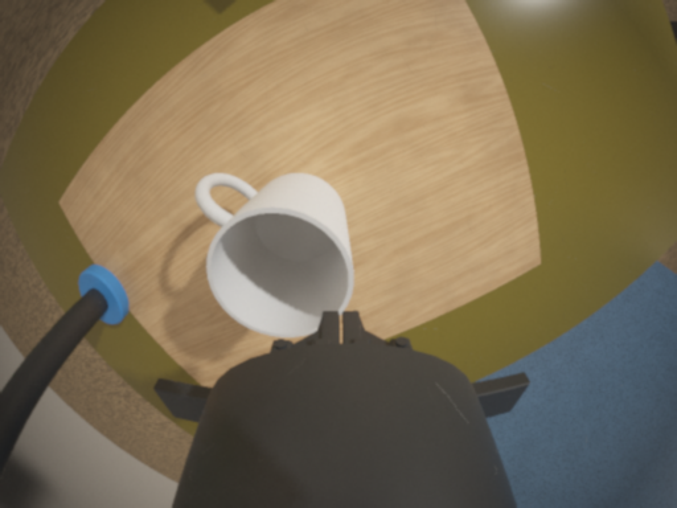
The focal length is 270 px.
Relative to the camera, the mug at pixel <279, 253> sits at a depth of 26 centimeters.
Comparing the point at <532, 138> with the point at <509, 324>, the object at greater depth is the point at <509, 324>.
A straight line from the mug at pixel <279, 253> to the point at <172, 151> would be 15 centimeters long.
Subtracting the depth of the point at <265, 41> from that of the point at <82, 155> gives 3 centimeters.
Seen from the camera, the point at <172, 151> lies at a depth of 22 centimeters.
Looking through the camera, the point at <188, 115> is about 20 centimeters away.
